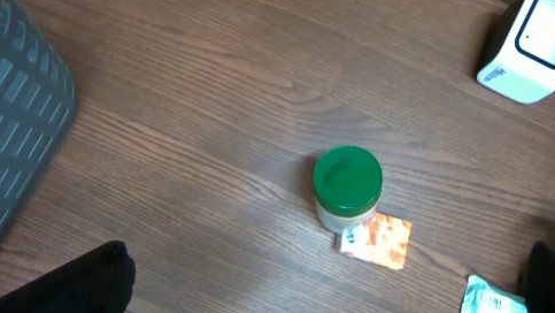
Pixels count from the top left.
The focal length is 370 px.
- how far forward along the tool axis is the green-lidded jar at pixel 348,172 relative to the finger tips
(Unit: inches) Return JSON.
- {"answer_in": 9.1}
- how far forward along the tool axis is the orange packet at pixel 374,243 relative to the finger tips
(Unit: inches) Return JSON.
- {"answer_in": 9.4}
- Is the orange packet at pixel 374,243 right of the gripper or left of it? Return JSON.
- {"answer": "right"}
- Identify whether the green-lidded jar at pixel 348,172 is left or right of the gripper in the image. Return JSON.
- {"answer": "right"}
